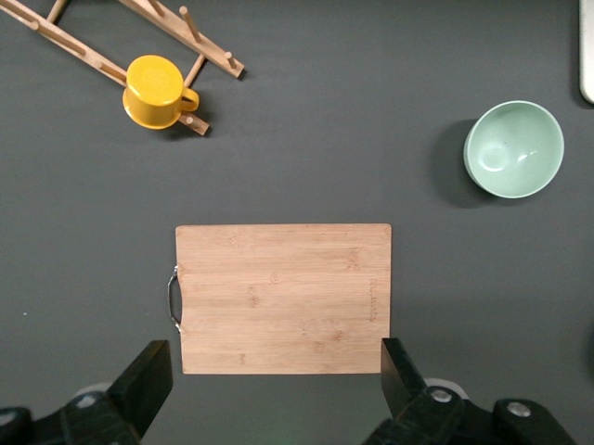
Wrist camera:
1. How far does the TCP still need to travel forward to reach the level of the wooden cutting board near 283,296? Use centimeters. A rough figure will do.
Approximately 39 cm.
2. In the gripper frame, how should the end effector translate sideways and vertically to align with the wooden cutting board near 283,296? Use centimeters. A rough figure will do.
Left: 2 cm, down: 8 cm.
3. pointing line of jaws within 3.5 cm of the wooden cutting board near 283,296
no
